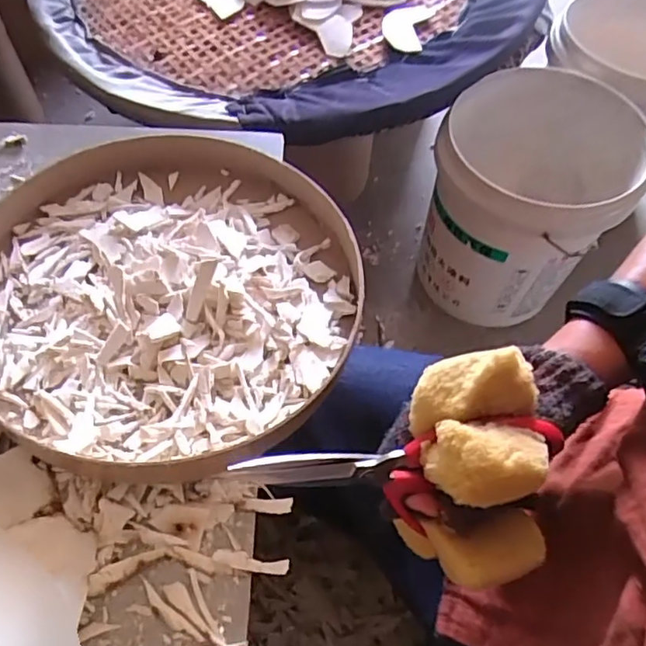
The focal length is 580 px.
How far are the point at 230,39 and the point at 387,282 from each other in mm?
498

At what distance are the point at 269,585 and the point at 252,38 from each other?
2.515ft

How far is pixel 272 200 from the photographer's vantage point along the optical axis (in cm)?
52.0

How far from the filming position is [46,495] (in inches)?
14.97

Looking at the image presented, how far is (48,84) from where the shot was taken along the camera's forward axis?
50.91 inches

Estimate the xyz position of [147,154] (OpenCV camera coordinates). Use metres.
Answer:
(-0.161, -0.155, 0.520)

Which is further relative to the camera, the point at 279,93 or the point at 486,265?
the point at 486,265

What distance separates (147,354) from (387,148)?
902 mm

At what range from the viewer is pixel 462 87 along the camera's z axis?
2.798 feet

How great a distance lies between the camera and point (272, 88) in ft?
2.820

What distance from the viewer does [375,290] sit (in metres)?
1.089

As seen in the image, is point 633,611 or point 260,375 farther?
point 260,375

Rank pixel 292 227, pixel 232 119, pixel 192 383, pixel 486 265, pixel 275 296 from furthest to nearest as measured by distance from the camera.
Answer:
pixel 486 265
pixel 232 119
pixel 292 227
pixel 275 296
pixel 192 383

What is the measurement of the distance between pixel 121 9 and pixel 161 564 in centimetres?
90.8

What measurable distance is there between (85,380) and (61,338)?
4.0 cm

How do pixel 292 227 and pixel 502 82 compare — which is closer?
pixel 292 227

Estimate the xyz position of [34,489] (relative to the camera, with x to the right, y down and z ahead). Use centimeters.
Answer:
(-19.5, 11.2, 37.9)

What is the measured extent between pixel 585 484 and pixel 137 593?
11.47 inches

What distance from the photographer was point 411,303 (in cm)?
108.5

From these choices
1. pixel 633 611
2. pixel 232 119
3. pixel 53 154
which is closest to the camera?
pixel 633 611

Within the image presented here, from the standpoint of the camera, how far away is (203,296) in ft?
1.425

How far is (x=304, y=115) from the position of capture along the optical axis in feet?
2.636

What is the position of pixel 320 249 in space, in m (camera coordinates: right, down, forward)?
(-0.004, -0.063, 0.494)
